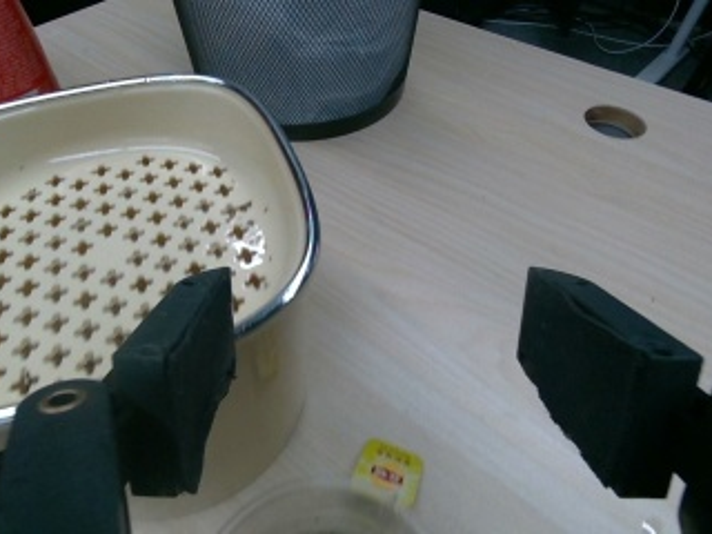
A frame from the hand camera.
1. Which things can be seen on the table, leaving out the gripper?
Cream tray with holes, dark mesh bin, yellow tag, clear round container, red object
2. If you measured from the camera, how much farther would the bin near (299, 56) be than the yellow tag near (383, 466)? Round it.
11 centimeters.
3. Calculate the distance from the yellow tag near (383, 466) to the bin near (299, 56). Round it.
27 centimeters.
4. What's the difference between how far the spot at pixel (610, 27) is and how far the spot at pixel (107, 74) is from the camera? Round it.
152 centimeters.
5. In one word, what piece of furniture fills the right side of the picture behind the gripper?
Table
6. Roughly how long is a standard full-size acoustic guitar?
A full-size acoustic guitar is about one metre long.
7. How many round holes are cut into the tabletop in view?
Just one
